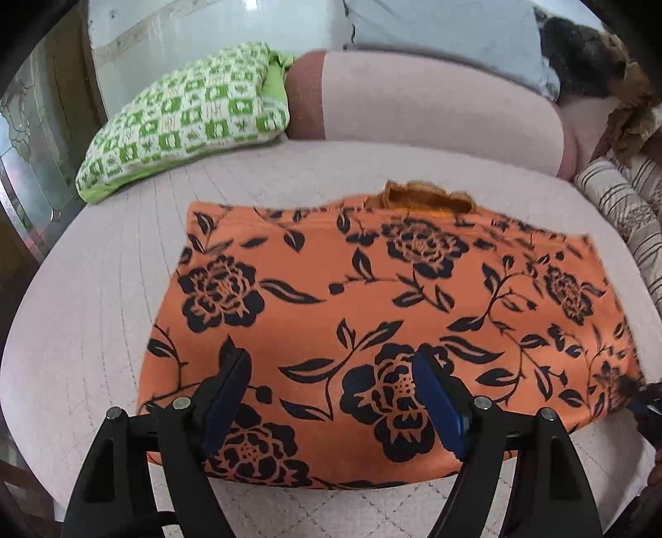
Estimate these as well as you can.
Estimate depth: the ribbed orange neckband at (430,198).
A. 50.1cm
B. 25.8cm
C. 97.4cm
B
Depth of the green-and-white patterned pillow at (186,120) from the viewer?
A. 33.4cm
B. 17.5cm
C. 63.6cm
A
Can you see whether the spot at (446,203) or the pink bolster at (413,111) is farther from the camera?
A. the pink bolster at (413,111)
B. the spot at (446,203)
A
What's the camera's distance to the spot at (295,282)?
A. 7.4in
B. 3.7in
A
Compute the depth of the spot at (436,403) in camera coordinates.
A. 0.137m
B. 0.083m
B
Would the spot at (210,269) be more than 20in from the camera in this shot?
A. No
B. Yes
A
